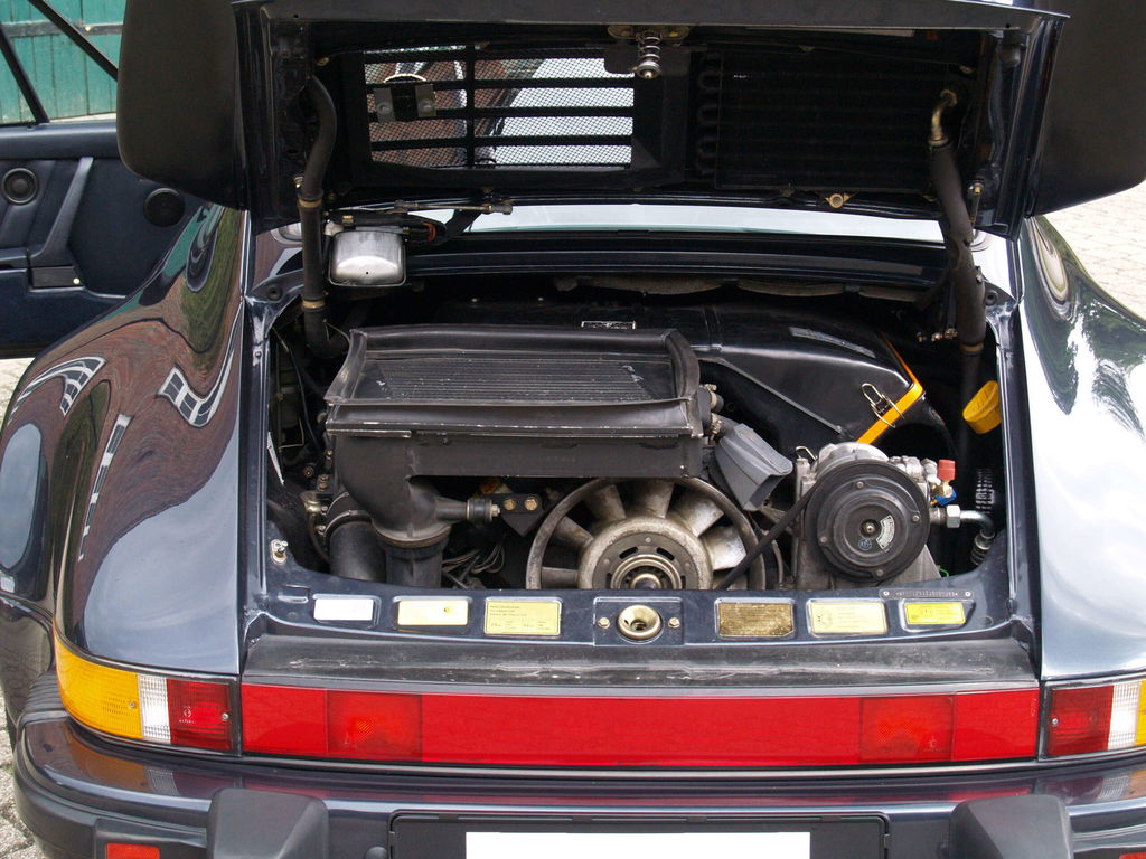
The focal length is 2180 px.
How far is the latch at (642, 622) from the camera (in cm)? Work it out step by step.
Endpoints: (616, 622), (662, 622)
True size ≈ 5.3 cm
Size in the image = 662 − 616 = 46 px
Distance from the camera = focal length × true size ÷ size in the image = 2180 × 5.3 ÷ 46 = 251.2 cm
